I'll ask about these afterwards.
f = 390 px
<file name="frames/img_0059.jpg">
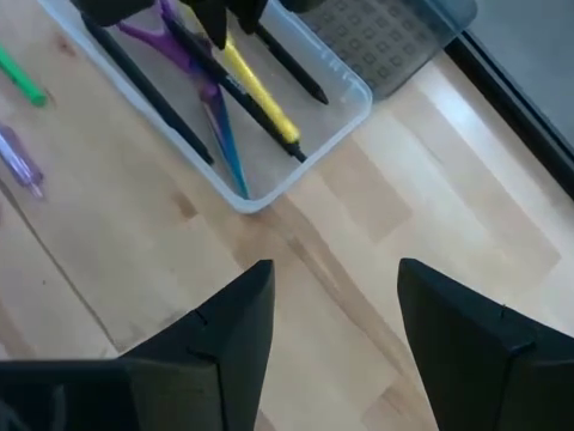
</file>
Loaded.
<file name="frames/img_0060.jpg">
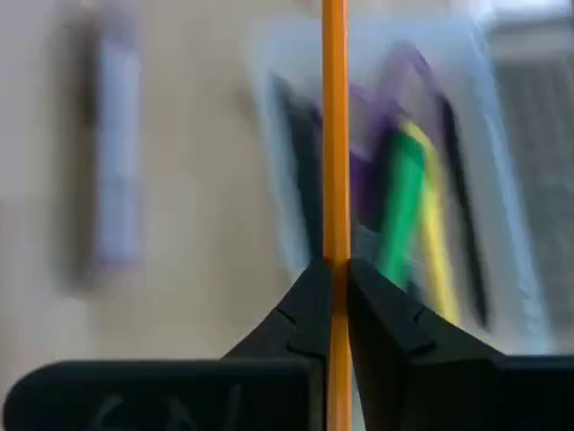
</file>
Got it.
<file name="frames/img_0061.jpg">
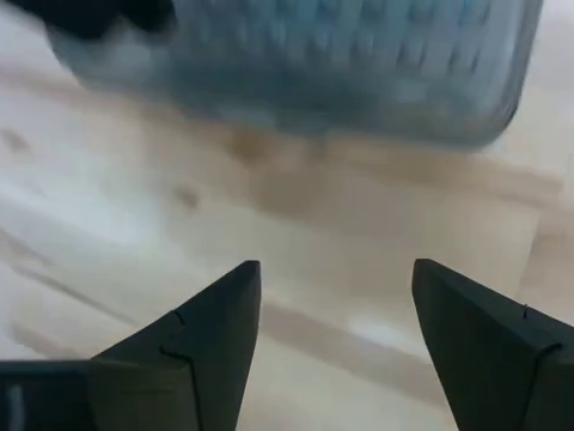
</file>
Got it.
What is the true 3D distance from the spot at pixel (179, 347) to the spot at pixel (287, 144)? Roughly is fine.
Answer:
6 in
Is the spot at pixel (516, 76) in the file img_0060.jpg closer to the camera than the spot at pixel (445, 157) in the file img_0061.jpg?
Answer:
No
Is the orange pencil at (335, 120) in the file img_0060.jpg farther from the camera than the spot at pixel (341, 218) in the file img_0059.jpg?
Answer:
No
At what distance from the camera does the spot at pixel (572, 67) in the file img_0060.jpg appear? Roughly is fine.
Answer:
10 in
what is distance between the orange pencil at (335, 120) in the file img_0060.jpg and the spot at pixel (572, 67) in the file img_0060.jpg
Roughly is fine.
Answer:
10 in
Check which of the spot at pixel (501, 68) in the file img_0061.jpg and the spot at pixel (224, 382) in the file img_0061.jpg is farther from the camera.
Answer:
The spot at pixel (501, 68) in the file img_0061.jpg
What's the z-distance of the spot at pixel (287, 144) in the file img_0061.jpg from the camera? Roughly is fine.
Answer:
8 in
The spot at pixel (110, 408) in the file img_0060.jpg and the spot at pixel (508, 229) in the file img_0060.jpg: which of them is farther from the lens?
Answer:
The spot at pixel (508, 229) in the file img_0060.jpg
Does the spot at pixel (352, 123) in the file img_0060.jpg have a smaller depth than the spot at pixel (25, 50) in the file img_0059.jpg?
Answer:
Yes
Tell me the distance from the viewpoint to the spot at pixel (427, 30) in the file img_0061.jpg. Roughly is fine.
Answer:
5 in
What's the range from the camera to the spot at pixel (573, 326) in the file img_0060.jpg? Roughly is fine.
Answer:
9 in
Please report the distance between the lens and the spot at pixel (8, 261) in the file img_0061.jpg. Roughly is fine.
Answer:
11 in
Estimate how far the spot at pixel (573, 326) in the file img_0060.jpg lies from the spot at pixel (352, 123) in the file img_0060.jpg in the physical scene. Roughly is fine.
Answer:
8 in
